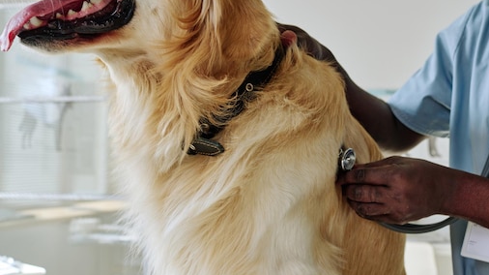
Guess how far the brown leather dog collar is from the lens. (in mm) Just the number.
1030

